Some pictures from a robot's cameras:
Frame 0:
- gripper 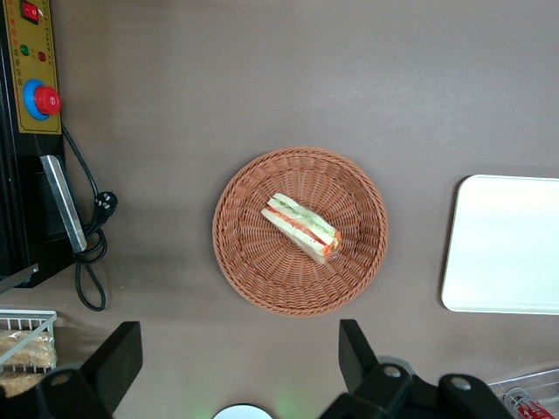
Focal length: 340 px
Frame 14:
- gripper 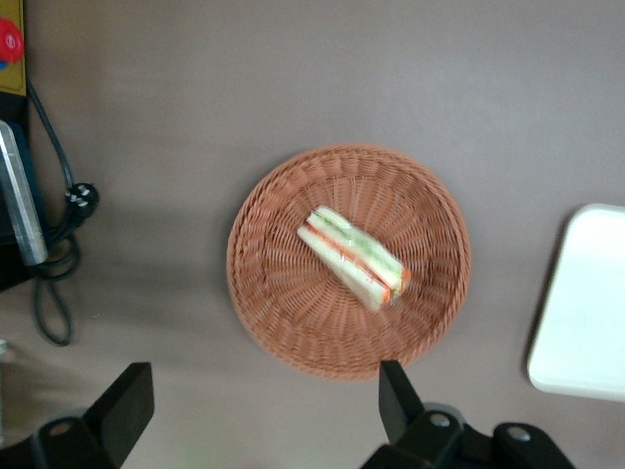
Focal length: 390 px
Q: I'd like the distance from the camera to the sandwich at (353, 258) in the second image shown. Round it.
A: 0.43 m.
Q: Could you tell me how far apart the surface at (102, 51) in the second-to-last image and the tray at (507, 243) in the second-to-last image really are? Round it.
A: 0.79 m.
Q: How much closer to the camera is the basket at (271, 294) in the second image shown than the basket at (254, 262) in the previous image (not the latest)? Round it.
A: 0.10 m.
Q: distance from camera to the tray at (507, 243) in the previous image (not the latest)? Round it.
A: 0.63 m.
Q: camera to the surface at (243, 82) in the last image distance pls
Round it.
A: 0.47 m.
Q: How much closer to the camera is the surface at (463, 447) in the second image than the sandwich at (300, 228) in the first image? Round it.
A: 0.43 m.
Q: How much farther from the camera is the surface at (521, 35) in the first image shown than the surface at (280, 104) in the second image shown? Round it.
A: 0.09 m.
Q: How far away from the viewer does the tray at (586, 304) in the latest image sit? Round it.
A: 0.53 m.
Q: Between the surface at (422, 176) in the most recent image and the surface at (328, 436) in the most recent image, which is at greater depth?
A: The surface at (328, 436) in the most recent image.
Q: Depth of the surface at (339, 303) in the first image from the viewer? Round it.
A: 0.60 m.
